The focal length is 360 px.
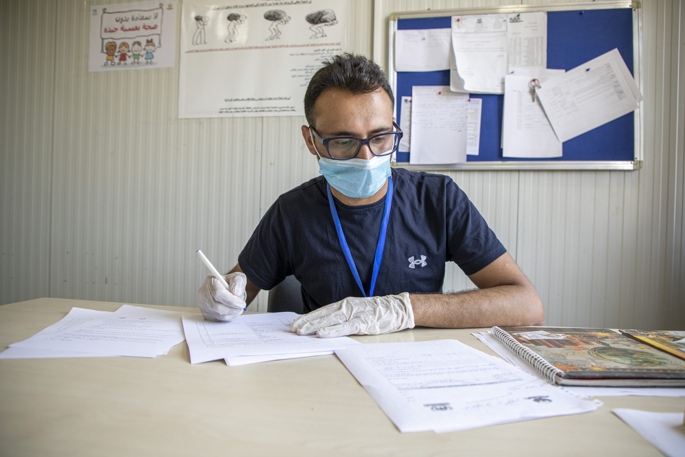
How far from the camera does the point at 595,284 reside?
69.9 inches

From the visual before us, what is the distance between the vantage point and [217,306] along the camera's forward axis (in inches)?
37.7

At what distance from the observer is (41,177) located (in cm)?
232

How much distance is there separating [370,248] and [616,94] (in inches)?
58.2

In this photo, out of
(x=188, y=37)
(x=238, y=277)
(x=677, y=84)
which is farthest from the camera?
(x=188, y=37)

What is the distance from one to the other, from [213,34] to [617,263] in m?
2.50

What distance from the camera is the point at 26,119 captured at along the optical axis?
7.64 feet

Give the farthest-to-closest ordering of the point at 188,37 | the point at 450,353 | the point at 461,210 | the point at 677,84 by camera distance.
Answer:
the point at 188,37, the point at 677,84, the point at 461,210, the point at 450,353

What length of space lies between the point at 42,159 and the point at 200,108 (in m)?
1.16

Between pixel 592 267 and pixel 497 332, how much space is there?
128cm

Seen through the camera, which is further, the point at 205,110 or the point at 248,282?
the point at 205,110

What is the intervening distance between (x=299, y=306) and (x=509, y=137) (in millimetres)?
1324

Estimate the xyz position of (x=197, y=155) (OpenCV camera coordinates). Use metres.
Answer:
(-0.87, -0.44, 2.14)

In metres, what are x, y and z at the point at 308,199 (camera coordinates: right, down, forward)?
(-0.13, -0.11, 1.38)

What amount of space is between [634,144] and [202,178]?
2279 mm

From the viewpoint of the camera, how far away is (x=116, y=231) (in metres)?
2.24

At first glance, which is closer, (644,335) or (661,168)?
(644,335)

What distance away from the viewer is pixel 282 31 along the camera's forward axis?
79.0 inches

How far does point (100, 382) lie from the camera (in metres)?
0.58

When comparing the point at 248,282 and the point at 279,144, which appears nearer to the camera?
the point at 248,282

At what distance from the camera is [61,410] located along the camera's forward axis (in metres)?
0.50

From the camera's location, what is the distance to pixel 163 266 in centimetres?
218

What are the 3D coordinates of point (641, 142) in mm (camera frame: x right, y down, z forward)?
(1428, -413, 1701)
